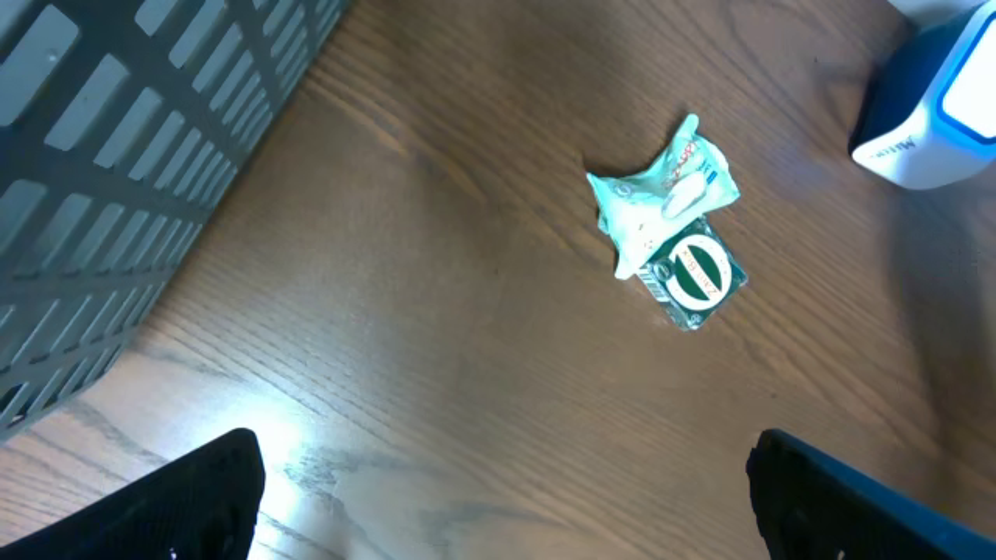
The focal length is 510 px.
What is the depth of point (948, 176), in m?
0.421
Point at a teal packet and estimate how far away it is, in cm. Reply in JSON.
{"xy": [693, 274], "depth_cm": 37.5}
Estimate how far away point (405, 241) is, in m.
0.349
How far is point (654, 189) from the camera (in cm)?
36.1
